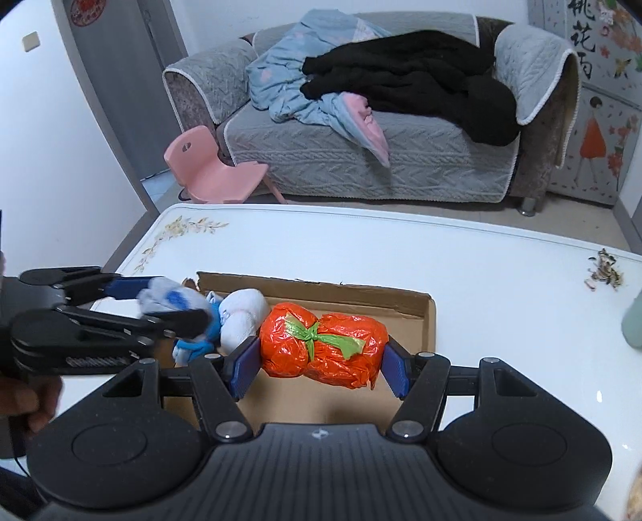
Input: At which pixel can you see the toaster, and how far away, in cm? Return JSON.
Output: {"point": null, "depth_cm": null}
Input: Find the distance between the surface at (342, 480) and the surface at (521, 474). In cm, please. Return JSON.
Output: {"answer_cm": 3.4}
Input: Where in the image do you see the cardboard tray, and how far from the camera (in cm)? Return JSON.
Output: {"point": [425, 309], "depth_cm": 28.9}
